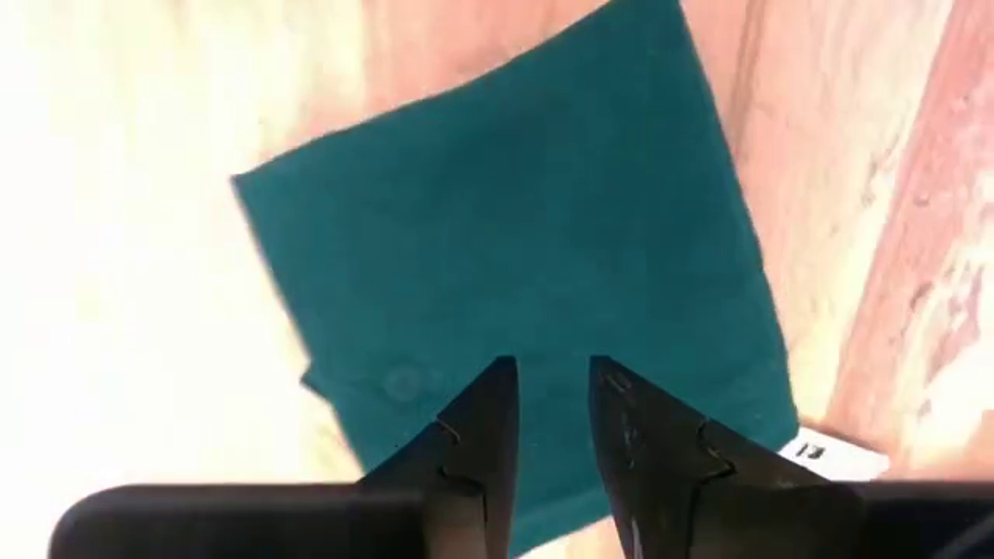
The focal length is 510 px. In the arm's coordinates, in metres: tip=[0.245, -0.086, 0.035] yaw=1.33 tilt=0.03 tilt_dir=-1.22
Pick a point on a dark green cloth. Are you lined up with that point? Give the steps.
Dark green cloth: at (513, 280)
Going straight down, the gripper lands at: (541, 318)
Error right in the picture ≈ -0.008 m
Error up in the picture ≈ 0.010 m
Picture right, in the arm's axes = (cos(yaw), sin(yaw)) = (cos(1.33), sin(1.33)) = (0.238, 0.971)
Picture up, in the arm's axes = (-sin(yaw), cos(yaw)) = (-0.971, 0.238)
Move = error right * picture right + error up * picture up = -0.008 * (0.238, 0.971) + 0.010 * (-0.971, 0.238) = (-0.012, -0.005) m
Goal = tip + move = (0.245, -0.086) + (-0.012, -0.005) = (0.233, -0.091) m
Distance to move = sqrt((-0.012)^2 + (-0.005)^2) = 0.013 m
Lined up (within 0.02 m)? 0.013 < 0.02, so yes
